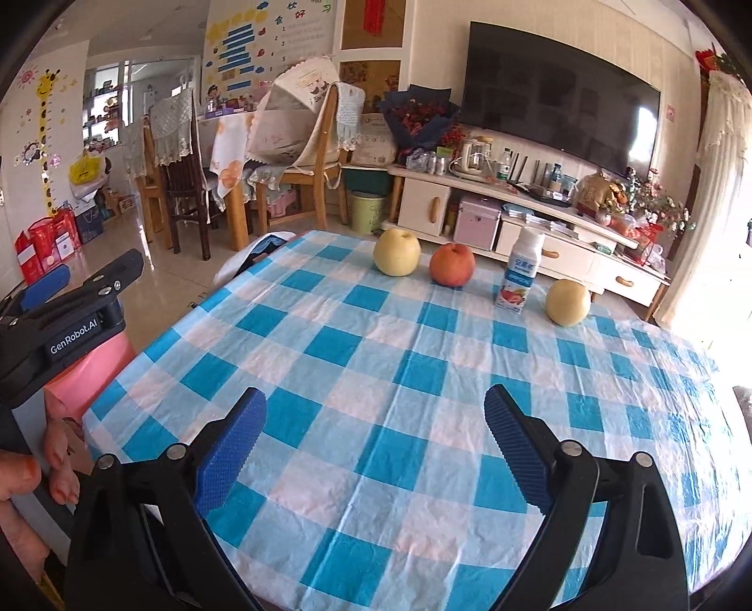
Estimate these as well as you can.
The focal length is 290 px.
Could you estimate the x, y, z coordinates of the bottle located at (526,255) relative to the camera? I'd like them in cm, and the axes are x forward, y right, z up.
=> (38.3, 21.9, 8.3)
Camera-frame coordinates of the apple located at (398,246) (x forward, y right, z up), in cm?
=> (45.4, 3.2, 10.2)
